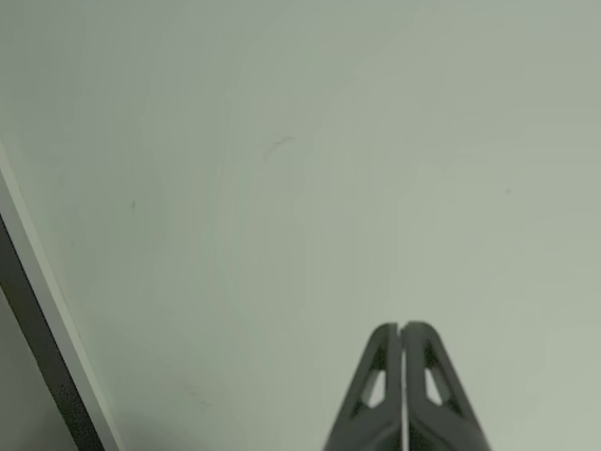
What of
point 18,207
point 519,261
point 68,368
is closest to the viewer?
point 519,261

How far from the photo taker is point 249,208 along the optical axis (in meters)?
0.593

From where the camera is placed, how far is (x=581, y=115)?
0.487 m

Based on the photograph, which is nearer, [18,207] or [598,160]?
[598,160]

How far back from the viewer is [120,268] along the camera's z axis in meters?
0.658

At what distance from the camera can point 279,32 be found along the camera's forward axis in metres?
0.515

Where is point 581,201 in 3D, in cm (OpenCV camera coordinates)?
(29.9, -2.9, 51.8)

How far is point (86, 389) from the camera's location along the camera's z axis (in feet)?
2.416

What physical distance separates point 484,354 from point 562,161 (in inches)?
10.15

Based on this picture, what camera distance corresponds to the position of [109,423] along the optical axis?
0.768 m

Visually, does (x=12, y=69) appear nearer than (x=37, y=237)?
Yes

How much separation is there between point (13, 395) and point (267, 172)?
444 mm

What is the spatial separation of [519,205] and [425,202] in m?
0.101

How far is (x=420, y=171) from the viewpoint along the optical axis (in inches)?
21.30

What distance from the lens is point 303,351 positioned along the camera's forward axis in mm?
662

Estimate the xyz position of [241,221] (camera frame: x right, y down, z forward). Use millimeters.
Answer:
(-63, -3, 602)

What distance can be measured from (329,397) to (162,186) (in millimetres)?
342

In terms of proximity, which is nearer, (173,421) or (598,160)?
(598,160)

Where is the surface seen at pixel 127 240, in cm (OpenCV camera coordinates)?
(-19.6, 2.0, 64.0)

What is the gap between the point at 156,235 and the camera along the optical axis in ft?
2.063

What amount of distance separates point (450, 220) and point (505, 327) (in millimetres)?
162

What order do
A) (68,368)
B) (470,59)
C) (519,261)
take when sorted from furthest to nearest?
(68,368), (519,261), (470,59)

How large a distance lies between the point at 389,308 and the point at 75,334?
41.1cm
